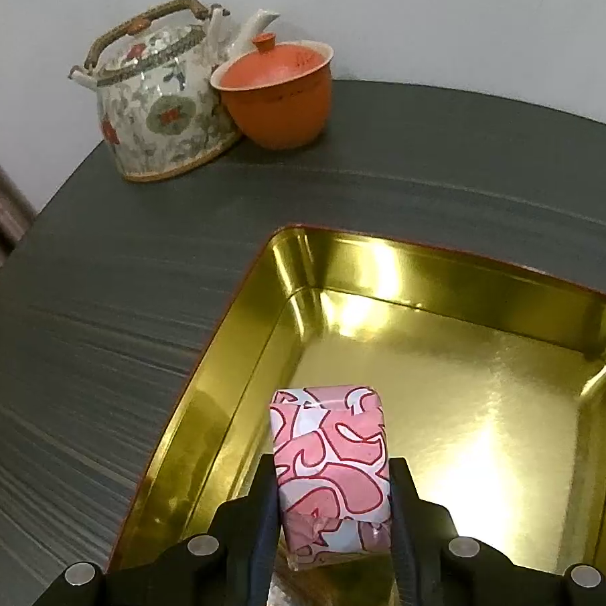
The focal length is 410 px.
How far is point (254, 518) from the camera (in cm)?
9.0
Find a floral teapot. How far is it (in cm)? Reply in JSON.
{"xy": [163, 122], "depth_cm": 24.9}
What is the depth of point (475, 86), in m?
0.296
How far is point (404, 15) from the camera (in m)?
0.255
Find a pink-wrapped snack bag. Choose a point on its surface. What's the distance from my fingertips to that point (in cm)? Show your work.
Where the fingertips would meet: at (330, 466), depth ≈ 13.1 cm
Pink-wrapped snack bag: at (331, 458), depth ≈ 11.2 cm
Forward = object depth − fingertip depth = 11.2 − 13.1 = -1.9 cm
Right of the fingertips ≈ 0.0 cm
Down from the fingertips ≈ -0.7 cm
Distance = √(forward² + right² + down²) = √((-1.9)² + 0.0² + (-0.7)²) = 2.0 cm
